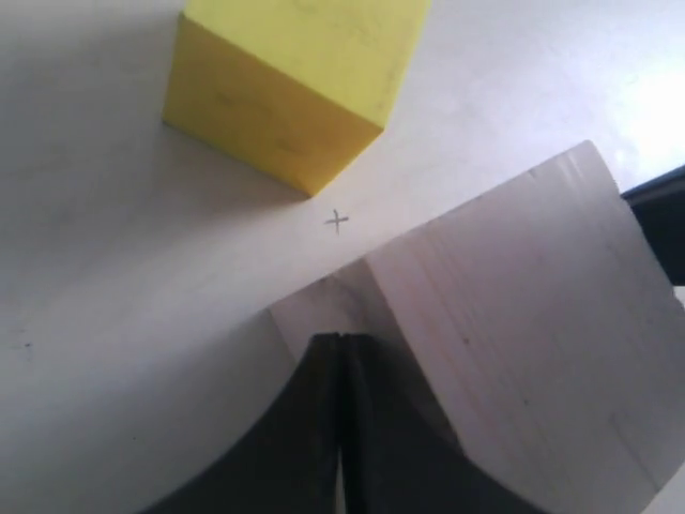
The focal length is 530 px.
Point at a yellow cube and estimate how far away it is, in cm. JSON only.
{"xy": [286, 85], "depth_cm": 13.7}
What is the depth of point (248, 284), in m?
0.176
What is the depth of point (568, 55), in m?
0.270
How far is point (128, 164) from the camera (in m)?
0.171
